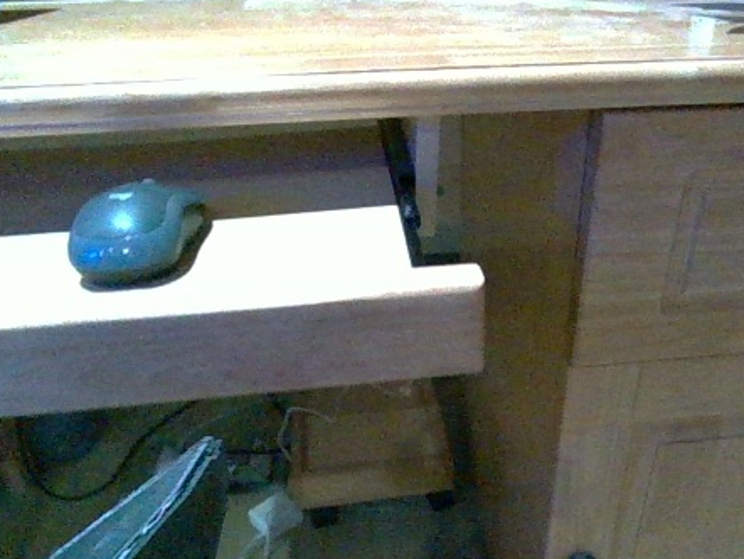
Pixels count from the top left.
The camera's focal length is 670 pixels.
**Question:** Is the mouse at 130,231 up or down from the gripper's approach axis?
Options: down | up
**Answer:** down

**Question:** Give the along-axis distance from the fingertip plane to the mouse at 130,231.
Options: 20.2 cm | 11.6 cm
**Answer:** 20.2 cm

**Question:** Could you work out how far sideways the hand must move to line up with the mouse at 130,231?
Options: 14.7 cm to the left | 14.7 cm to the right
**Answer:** 14.7 cm to the left

